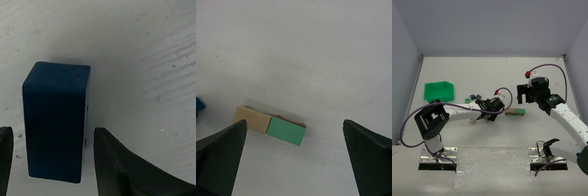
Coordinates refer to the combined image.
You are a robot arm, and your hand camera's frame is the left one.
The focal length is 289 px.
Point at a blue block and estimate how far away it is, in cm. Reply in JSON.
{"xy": [55, 114], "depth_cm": 13.6}
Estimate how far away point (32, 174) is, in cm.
16.1
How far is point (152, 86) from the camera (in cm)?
17.3
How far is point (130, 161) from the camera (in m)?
0.095
